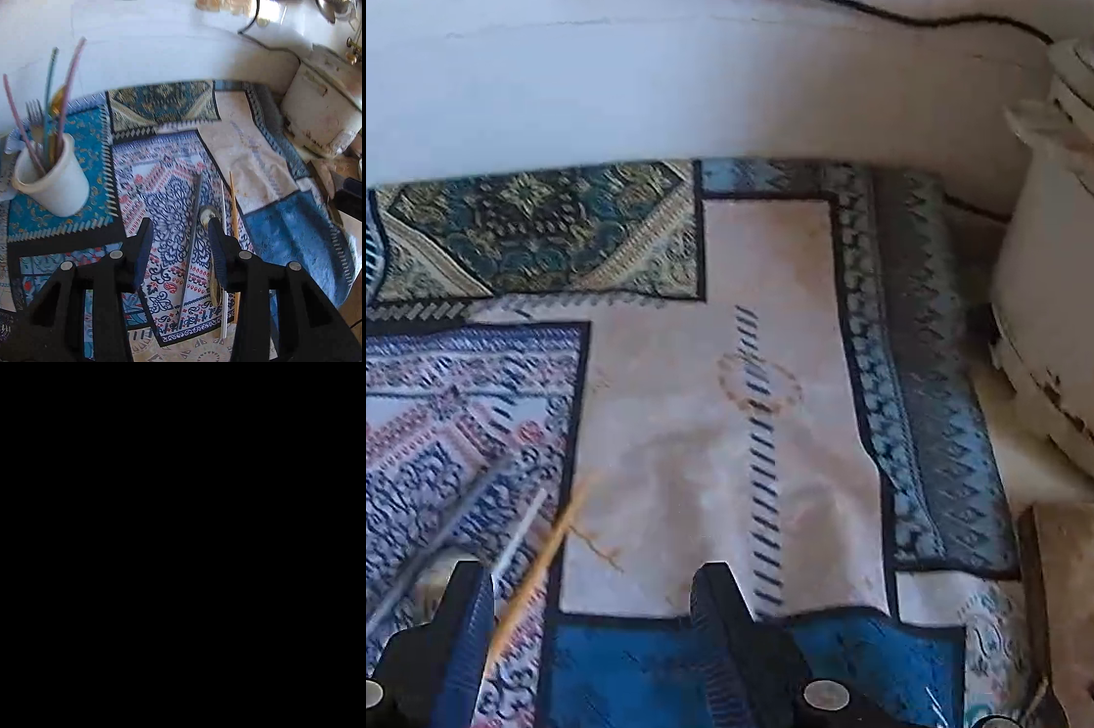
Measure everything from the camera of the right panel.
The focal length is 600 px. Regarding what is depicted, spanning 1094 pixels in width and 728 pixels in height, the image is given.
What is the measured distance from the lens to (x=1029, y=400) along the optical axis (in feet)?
1.137

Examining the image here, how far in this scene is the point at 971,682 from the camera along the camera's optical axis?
24.5 cm

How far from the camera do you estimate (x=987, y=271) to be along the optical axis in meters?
0.413

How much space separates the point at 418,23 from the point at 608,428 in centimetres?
29.2

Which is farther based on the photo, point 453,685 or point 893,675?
point 893,675

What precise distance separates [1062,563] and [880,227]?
245mm

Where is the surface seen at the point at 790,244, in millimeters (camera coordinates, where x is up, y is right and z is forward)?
(84, 45, 421)

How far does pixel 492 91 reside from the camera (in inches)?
14.04

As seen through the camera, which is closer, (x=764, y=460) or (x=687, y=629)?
(x=687, y=629)

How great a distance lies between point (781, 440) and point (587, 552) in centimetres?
12.2

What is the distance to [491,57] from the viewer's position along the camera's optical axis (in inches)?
13.34

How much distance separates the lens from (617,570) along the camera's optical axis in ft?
0.877

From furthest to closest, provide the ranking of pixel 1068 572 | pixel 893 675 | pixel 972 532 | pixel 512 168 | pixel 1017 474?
pixel 512 168, pixel 1017 474, pixel 972 532, pixel 1068 572, pixel 893 675

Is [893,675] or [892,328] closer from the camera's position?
[893,675]

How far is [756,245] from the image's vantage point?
16.65 inches

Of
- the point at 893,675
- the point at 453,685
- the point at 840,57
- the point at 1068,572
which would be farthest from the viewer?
the point at 840,57

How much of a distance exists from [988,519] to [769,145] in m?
0.280

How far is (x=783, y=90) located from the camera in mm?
380

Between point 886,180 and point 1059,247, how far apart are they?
149 millimetres

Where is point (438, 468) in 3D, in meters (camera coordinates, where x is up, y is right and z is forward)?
(-0.055, -0.157, 0.295)

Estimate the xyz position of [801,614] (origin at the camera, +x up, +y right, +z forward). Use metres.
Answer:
(-0.112, 0.037, 0.259)

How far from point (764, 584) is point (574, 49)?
335 mm

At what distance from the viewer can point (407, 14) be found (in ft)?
1.000
